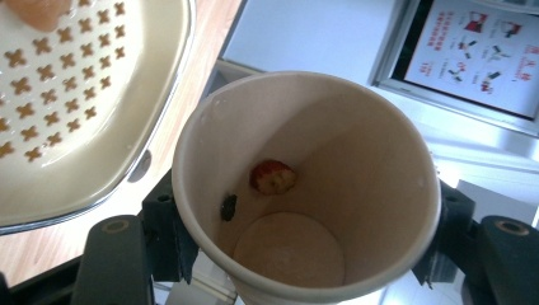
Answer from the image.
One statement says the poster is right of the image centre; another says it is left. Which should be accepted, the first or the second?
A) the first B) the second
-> A
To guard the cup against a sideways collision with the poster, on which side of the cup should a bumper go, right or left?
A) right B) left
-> A
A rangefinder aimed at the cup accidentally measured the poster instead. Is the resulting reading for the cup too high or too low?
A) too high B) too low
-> A
